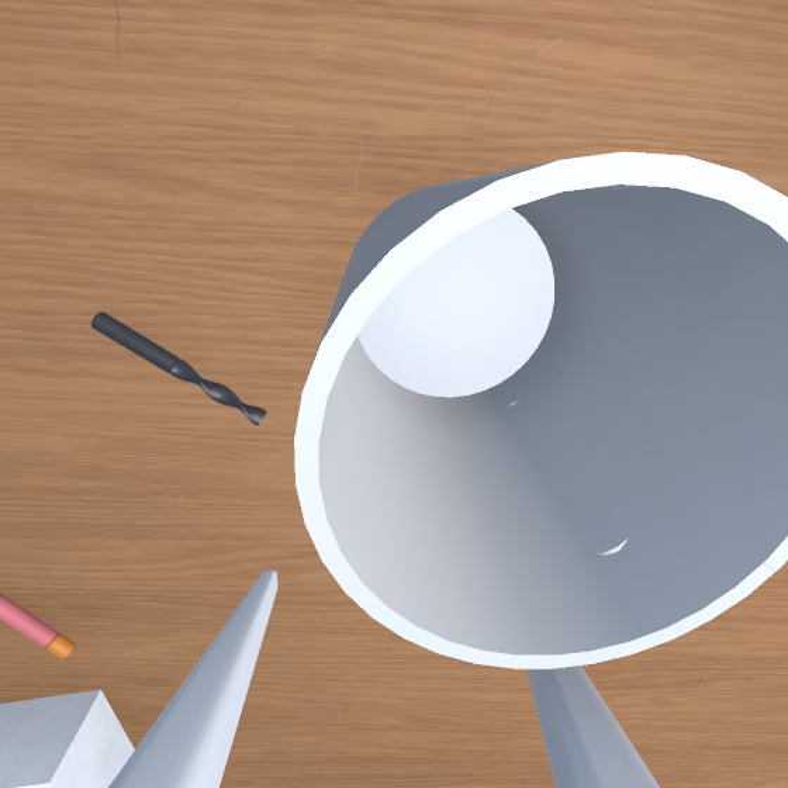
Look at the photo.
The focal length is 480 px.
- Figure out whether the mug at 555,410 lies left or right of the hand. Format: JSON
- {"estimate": "right"}
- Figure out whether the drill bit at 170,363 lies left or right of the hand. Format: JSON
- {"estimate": "left"}
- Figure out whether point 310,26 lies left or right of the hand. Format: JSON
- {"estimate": "left"}
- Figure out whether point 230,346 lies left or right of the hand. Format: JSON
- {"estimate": "left"}
